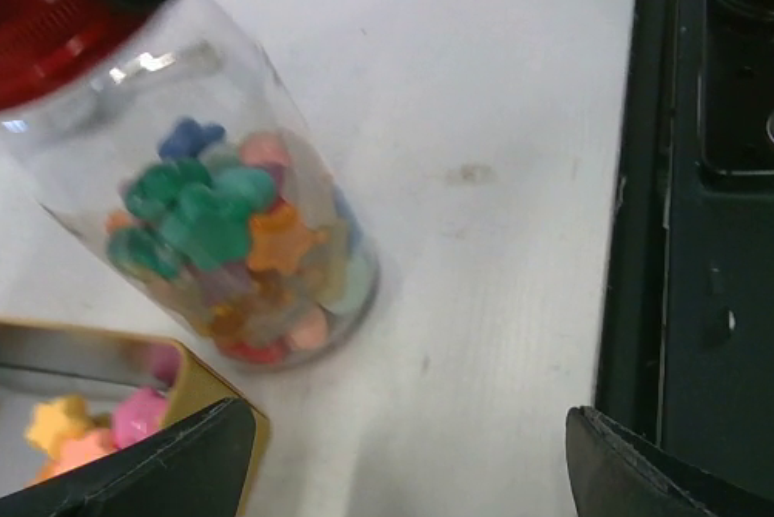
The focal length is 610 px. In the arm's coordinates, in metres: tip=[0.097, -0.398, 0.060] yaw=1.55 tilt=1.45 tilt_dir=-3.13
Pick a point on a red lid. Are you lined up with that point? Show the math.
Red lid: at (17, 33)
Going straight down, the gripper lands at: (450, 482)
Offset right in the picture ~ -0.054 m
Offset up in the picture ~ 0.047 m
Picture right, in the arm's axes = (cos(yaw), sin(yaw)) = (cos(1.55), sin(1.55)) = (0.021, 1.000)
Picture up, in the arm's axes = (-sin(yaw), cos(yaw)) = (-1.000, 0.021)
Move = offset right * picture right + offset up * picture up = -0.054 * (0.021, 1.000) + 0.047 * (-1.000, 0.021) = (-0.048, -0.053) m
Goal = tip + move = (0.097, -0.398) + (-0.048, -0.053) = (0.049, -0.451) m
Distance to move = sqrt((-0.048)**2 + (-0.053)**2) = 0.072 m
Lined up (within 0.02 m)? 0.072 >= 0.02, so no
